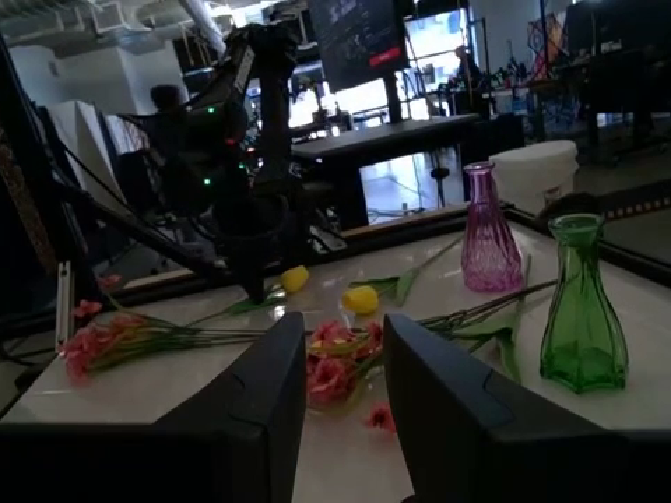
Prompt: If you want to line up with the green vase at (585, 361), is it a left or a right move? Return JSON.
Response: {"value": "right"}

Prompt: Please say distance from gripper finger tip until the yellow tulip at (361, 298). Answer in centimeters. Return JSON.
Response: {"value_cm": 43.9}

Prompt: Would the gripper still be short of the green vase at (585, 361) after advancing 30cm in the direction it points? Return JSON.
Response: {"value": false}

